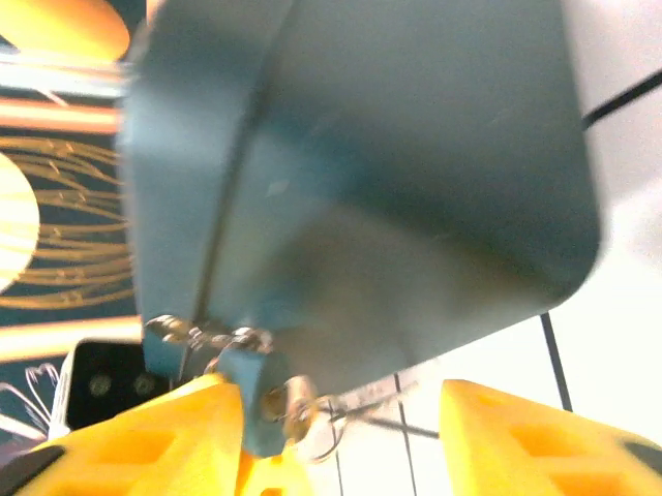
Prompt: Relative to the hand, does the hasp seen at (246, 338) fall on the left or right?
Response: left

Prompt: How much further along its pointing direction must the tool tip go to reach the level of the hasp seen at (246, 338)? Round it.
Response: 2 centimetres

